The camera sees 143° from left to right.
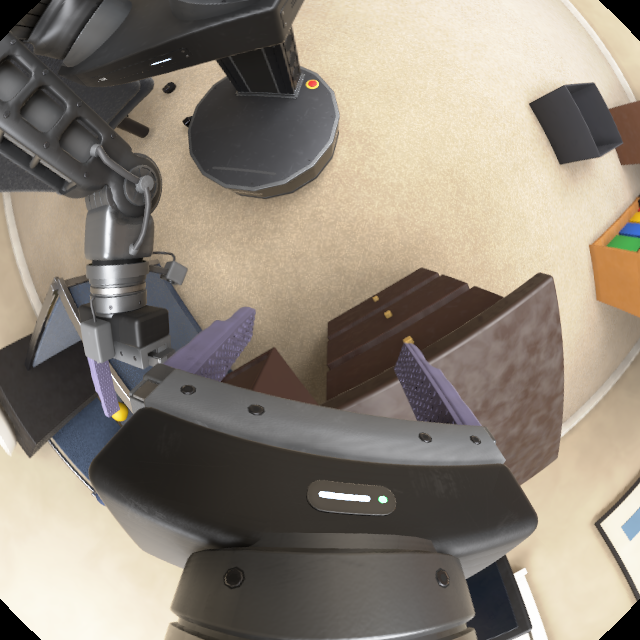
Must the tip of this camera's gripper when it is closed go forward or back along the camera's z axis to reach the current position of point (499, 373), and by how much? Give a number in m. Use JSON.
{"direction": "forward", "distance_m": 0.225}

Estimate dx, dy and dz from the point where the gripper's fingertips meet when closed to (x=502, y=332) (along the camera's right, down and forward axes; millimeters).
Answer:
(327, 8, 199)

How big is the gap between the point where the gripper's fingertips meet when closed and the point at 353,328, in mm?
689

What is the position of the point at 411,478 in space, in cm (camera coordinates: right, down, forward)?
(2.2, 3.8, 5.0)

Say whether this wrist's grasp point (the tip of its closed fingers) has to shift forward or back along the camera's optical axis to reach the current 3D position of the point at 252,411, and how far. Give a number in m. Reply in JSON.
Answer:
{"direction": "back", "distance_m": 0.121}

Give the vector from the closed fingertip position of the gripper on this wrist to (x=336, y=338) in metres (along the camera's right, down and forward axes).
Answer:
(0.051, 0.048, 0.690)

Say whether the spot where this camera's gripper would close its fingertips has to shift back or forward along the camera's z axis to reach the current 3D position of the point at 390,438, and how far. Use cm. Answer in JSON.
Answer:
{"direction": "back", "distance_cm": 12.0}

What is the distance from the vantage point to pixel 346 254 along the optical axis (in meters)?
1.101

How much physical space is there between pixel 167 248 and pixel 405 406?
126.4 cm

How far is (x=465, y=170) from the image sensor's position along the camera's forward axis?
37.16 inches

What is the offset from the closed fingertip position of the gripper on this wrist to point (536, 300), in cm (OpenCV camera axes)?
(40.5, -5.2, 17.7)

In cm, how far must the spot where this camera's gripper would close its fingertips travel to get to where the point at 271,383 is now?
17.3

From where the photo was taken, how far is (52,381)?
0.785m

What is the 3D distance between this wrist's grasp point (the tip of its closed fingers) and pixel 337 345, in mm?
635

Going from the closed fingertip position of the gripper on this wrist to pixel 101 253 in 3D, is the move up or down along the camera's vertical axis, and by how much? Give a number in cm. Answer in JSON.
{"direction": "up", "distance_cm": 7.2}

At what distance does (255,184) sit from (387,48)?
108.4cm

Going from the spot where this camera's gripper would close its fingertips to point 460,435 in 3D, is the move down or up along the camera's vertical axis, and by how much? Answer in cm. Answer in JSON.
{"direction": "down", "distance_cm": 2.3}

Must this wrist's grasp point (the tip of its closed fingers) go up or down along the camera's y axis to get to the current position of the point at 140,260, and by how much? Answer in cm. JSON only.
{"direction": "up", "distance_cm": 7.3}

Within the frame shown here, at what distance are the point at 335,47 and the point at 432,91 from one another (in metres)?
0.540

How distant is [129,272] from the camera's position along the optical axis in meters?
0.182
